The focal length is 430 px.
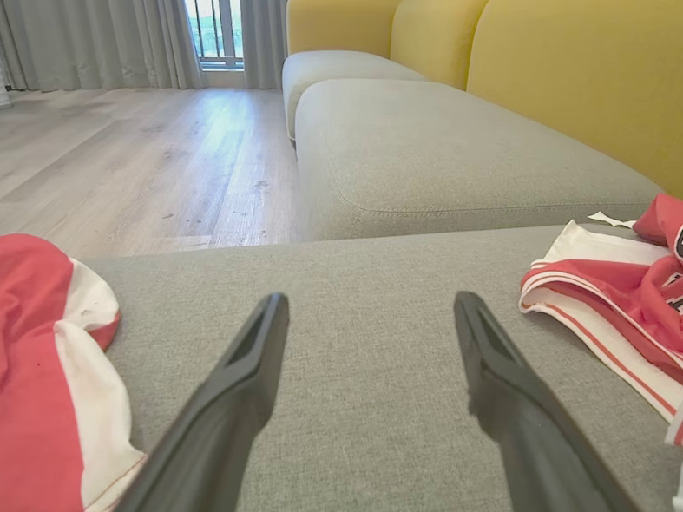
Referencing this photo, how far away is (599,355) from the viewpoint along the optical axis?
0.235 m

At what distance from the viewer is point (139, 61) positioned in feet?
10.660

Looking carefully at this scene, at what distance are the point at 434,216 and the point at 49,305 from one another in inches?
16.84

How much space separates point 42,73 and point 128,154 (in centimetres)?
200.5

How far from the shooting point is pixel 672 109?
0.674 meters

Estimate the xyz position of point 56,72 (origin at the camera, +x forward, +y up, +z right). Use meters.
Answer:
(3.185, 1.331, -2.057)

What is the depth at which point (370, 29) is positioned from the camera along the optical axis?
2.479m

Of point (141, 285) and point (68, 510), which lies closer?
point (68, 510)

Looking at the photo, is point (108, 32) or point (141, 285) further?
point (108, 32)

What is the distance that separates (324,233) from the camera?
0.627 meters

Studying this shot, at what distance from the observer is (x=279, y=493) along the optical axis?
0.174 m

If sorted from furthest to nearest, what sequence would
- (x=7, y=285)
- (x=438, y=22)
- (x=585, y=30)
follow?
(x=438, y=22)
(x=585, y=30)
(x=7, y=285)

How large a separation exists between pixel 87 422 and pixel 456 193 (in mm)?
500

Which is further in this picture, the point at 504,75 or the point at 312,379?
the point at 504,75

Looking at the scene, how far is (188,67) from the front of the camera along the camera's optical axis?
3.283 m

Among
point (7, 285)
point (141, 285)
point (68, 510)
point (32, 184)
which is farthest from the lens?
point (32, 184)

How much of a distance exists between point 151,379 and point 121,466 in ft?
0.225

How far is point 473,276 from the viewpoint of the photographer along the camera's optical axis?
1.054 ft

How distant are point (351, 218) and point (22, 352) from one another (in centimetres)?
40.0

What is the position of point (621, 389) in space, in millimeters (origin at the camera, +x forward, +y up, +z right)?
(215, -72, 152)

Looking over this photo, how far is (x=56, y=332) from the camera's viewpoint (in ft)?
0.824

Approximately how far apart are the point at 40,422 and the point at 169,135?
2163 millimetres

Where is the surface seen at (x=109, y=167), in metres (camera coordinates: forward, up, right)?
(1.723, 0.348, -0.905)
